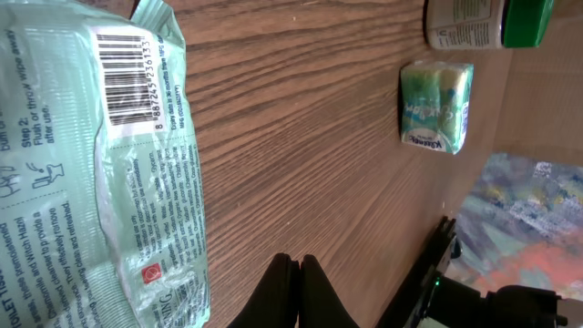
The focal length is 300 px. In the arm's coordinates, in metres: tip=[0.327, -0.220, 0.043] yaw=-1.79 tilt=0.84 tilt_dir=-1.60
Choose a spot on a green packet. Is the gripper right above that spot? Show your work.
Green packet: pixel (104, 268)
Where the gripper would land: (196, 213)
Gap right in the picture ≈ -0.043 m
Gap up in the picture ≈ 0.009 m (measured in the arm's xy plane; from this camera angle, the point appears below the landing spot)
Picture right, in the arm's axes = (cos(yaw), sin(yaw)) = (cos(-1.79), sin(-1.79)) = (-0.217, -0.976)
Picture up, in the arm's axes = (-sin(yaw), cos(yaw)) = (0.976, -0.217)
Move = gap right · picture right + gap up · picture up = -0.043 · (-0.217, -0.976) + 0.009 · (0.976, -0.217) = (0.018, 0.040) m
New position = tip + move = (0.327, -0.220) + (0.018, 0.040) = (0.345, -0.180) m
Length of the move = √(0.018² + 0.040²) = 0.044 m
Lined up (within 0.02 m)? 0.044 ≥ 0.02, so no
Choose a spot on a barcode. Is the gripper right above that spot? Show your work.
Barcode: pixel (126, 55)
Where the gripper would land: (196, 213)
Gap right in the picture ≈ -0.027 m
Gap up in the picture ≈ 0.065 m
Picture right, in the arm's axes = (cos(yaw), sin(yaw)) = (cos(-1.79), sin(-1.79)) = (-0.217, -0.976)
Picture up, in the arm's axes = (-sin(yaw), cos(yaw)) = (0.976, -0.217)
Move = gap right · picture right + gap up · picture up = -0.027 · (-0.217, -0.976) + 0.065 · (0.976, -0.217) = (0.069, 0.012) m
New position = tip + move = (0.327, -0.220) + (0.069, 0.012) = (0.396, -0.208) m
Length of the move = √(0.069² + 0.012²) = 0.070 m
Lined up (within 0.02 m)? 0.070 ≥ 0.02, so no
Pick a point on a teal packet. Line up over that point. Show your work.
Teal packet: pixel (435, 82)
Where the gripper would land: (196, 213)
Gap right in the picture ≈ 0.198 m
Gap up in the picture ≈ 0.052 m
Picture right, in the arm's axes = (cos(yaw), sin(yaw)) = (cos(-1.79), sin(-1.79)) = (-0.217, -0.976)
Picture up, in the arm's axes = (-sin(yaw), cos(yaw)) = (0.976, -0.217)
Move = gap right · picture right + gap up · picture up = 0.198 · (-0.217, -0.976) + 0.052 · (0.976, -0.217) = (0.008, -0.205) m
New position = tip + move = (0.327, -0.220) + (0.008, -0.205) = (0.335, -0.425) m
Length of the move = √(0.008² + (-0.205)²) = 0.205 m
Lined up to begin with (within 0.02 m)? 0.205 ≥ 0.02, so no
